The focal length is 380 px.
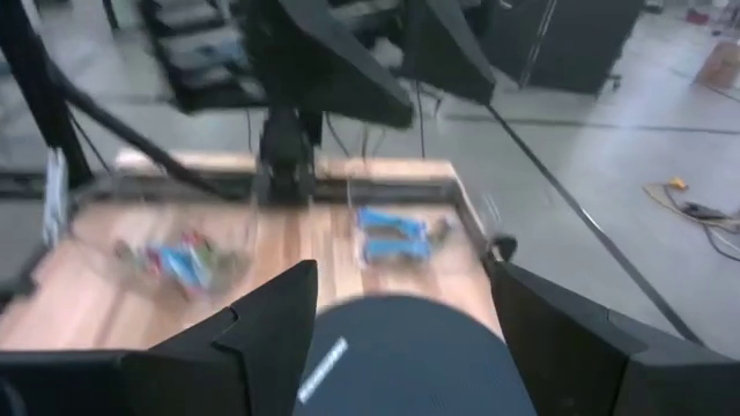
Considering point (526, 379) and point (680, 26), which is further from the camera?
point (680, 26)

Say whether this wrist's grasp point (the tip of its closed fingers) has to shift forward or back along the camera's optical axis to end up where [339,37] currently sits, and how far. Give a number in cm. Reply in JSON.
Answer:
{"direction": "forward", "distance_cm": 3.8}

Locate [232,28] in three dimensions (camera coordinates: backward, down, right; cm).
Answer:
(-16.5, -8.0, -6.1)

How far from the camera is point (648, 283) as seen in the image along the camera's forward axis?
1961 millimetres

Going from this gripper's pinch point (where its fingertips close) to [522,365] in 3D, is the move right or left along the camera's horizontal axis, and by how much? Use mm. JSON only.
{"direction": "right", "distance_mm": 26}

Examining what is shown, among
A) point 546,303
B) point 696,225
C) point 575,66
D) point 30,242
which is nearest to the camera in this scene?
point 546,303

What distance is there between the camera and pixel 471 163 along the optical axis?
107.80 inches

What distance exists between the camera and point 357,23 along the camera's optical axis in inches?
7.24

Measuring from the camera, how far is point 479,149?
291.7 centimetres

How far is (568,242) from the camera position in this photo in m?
2.155

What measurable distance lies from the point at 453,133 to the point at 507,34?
170.3cm

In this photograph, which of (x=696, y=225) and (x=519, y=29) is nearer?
(x=696, y=225)

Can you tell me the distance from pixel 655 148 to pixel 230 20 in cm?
408.7

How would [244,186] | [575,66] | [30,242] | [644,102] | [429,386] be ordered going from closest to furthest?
[429,386] < [30,242] < [244,186] < [575,66] < [644,102]

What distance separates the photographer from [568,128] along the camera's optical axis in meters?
3.442

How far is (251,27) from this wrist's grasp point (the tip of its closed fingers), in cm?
11.5

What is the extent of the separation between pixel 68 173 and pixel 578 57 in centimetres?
428.5

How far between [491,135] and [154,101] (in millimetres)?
2705

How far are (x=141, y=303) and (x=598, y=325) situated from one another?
0.618 metres

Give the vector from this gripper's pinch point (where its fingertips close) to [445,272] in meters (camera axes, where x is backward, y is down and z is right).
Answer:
(-0.557, 0.090, 0.120)

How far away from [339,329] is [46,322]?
395 mm

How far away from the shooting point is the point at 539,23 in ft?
11.739

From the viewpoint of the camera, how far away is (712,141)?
139.61 inches

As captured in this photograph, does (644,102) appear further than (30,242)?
Yes

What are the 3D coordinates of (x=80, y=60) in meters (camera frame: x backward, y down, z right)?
(-3.305, -1.333, -2.587)

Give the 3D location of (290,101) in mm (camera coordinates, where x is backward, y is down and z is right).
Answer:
(-173, -51, -37)

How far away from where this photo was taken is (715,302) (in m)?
1.912
